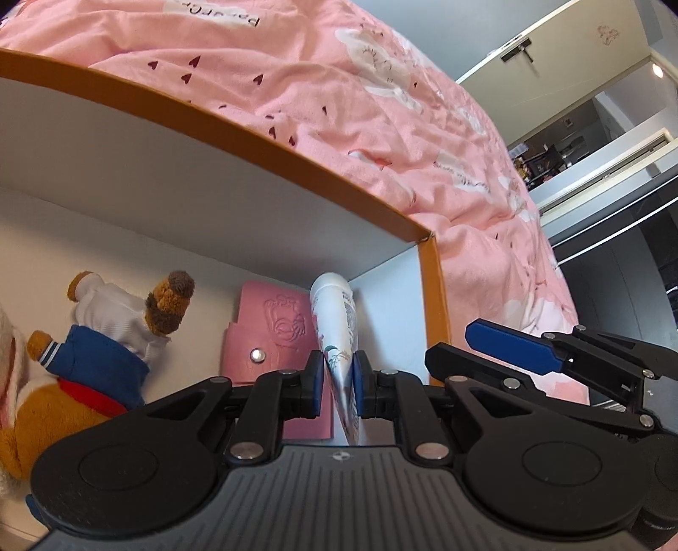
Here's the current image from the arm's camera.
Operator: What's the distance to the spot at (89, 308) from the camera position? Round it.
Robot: Approx. 11 cm.
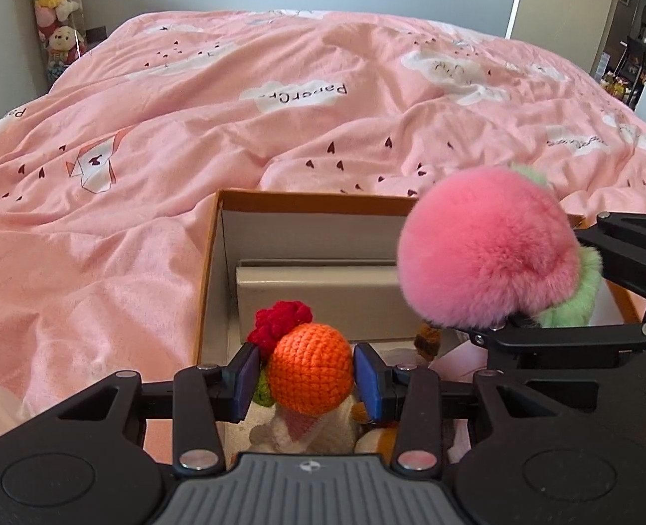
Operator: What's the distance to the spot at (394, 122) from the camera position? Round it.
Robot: Approx. 49 cm.
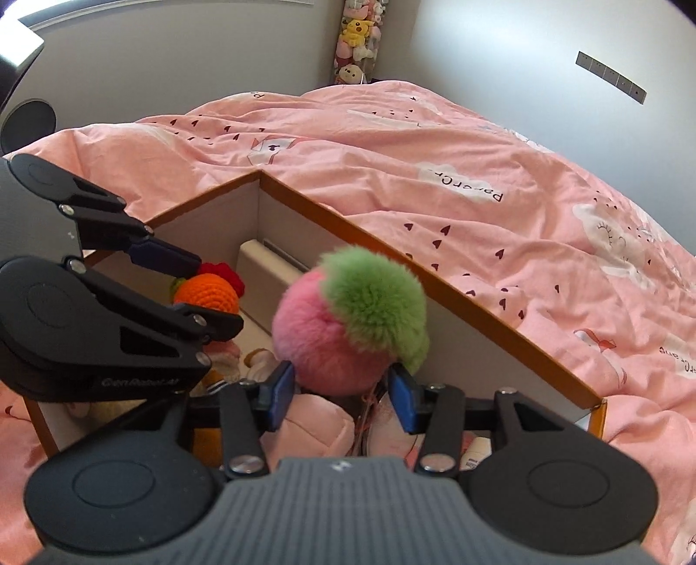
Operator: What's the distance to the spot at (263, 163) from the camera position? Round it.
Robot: Approx. 44 cm.
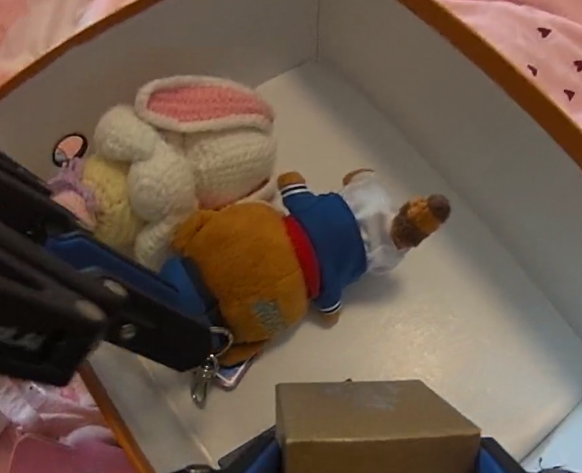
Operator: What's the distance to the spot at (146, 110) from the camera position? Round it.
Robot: Approx. 24 cm.
